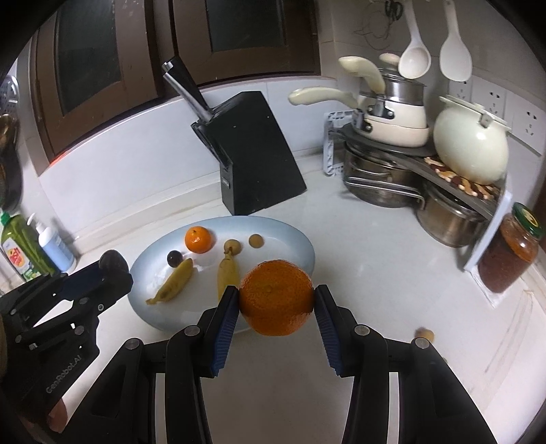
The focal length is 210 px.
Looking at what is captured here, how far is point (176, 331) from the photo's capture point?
0.230m

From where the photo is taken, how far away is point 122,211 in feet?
1.311

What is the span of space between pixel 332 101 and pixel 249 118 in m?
0.273

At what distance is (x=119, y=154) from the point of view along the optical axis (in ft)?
1.070

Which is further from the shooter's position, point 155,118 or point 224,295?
point 155,118

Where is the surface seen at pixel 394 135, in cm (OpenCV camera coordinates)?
(21.5, -18.1, 30.7)

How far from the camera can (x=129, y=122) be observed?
29.7cm

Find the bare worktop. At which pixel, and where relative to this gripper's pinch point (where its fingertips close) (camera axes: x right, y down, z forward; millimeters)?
(358,260), offset (129, 3, 183)

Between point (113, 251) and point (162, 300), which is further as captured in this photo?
point (162, 300)

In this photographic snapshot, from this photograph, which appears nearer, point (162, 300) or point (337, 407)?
point (337, 407)

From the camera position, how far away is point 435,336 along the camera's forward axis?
0.643 ft

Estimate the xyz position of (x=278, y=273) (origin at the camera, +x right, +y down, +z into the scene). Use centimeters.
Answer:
(0.1, 2.1, 11.3)

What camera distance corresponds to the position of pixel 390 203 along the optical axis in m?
0.389

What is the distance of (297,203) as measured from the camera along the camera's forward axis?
438 mm

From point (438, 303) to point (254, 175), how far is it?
376mm

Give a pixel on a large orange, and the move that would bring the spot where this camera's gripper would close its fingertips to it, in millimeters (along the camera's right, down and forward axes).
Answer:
[275,296], offset (-1, -5, -23)

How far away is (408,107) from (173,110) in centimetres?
44.6

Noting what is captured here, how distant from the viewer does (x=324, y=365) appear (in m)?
0.203

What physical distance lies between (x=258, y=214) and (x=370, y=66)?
13.19 inches
